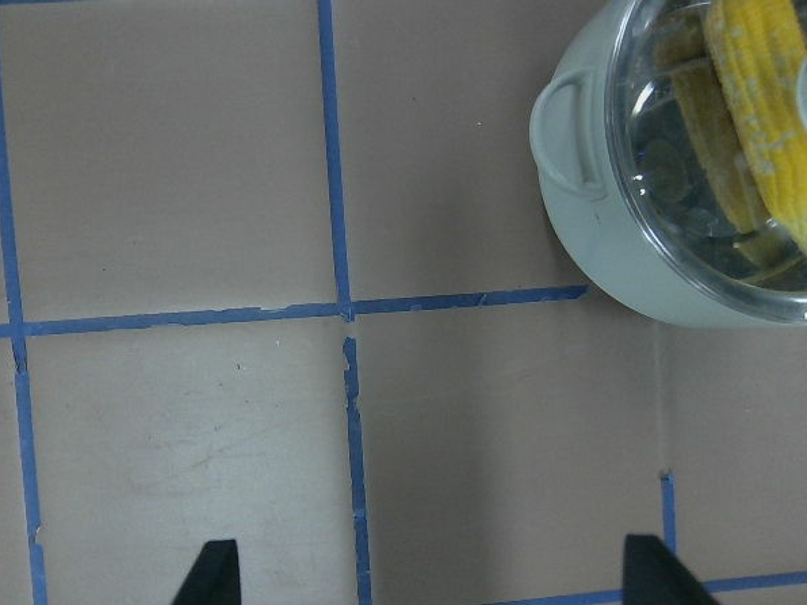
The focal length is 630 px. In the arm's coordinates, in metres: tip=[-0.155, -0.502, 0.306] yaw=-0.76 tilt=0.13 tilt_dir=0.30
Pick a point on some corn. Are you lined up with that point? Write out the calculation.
Corn: pixel (754, 39)
Spot straight below the gripper: (371, 405)
Error right in the image ≈ 0.232 m
Error up in the image ≈ 0.229 m
Image right, in the arm's axes = (cos(yaw), sin(yaw)) = (cos(-0.76), sin(-0.76)) = (0.725, -0.689)
Image up, in the arm's axes = (-sin(yaw), cos(yaw)) = (0.689, 0.725)
Move = error right × image right + error up × image up = 0.232 × (0.725, -0.689) + 0.229 × (0.689, 0.725) = (0.326, 0.006) m
Target = tip + move = (-0.155, -0.502) + (0.326, 0.006) = (0.171, -0.496) m
Length of the move = √(0.326² + 0.006²) = 0.326 m
Lined up (within 0.02 m)? 0.326 ≥ 0.02, so no
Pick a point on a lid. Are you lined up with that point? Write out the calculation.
Lid: pixel (706, 95)
Spot straight below the gripper: (371, 405)
Error right in the image ≈ 0.230 m
Error up in the image ≈ 0.213 m
Image right, in the arm's axes = (cos(yaw), sin(yaw)) = (cos(-0.76), sin(-0.76)) = (0.725, -0.689)
Image up, in the arm's axes = (-sin(yaw), cos(yaw)) = (0.689, 0.725)
Move = error right × image right + error up × image up = 0.230 × (0.725, -0.689) + 0.213 × (0.689, 0.725) = (0.314, -0.004) m
Target = tip + move = (-0.155, -0.502) + (0.314, -0.004) = (0.159, -0.506) m
Length of the move = √(0.314² + (-0.004)²) = 0.314 m
Lined up (within 0.02 m)? 0.314 ≥ 0.02, so no
